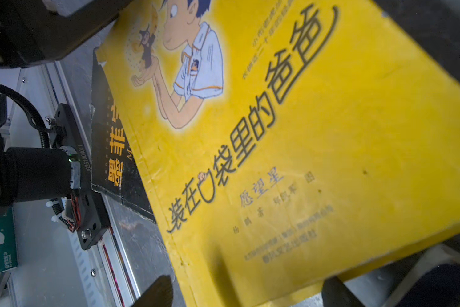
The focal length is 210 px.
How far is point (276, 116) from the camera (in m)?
0.09
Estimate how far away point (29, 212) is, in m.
0.42
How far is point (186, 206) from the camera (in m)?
0.12
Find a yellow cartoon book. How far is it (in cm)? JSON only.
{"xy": [320, 155], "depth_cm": 7.8}
